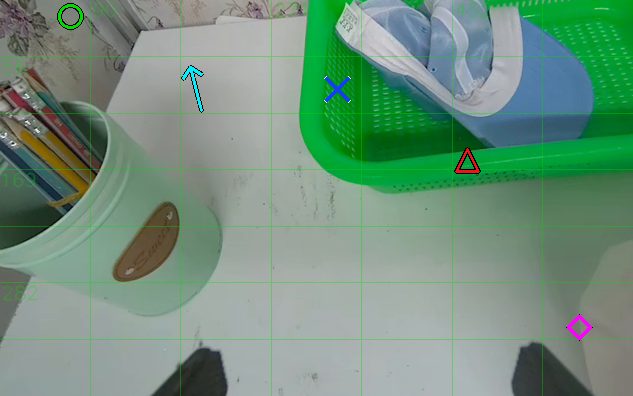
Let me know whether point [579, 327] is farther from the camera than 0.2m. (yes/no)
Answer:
Yes.
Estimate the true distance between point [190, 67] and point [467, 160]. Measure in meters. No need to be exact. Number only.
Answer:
0.39
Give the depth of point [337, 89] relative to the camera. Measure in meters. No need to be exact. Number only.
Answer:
0.36
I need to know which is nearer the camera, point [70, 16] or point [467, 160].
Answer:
point [467, 160]
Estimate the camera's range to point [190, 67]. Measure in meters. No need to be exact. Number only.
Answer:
0.52
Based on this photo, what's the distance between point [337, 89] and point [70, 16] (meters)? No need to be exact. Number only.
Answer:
0.39
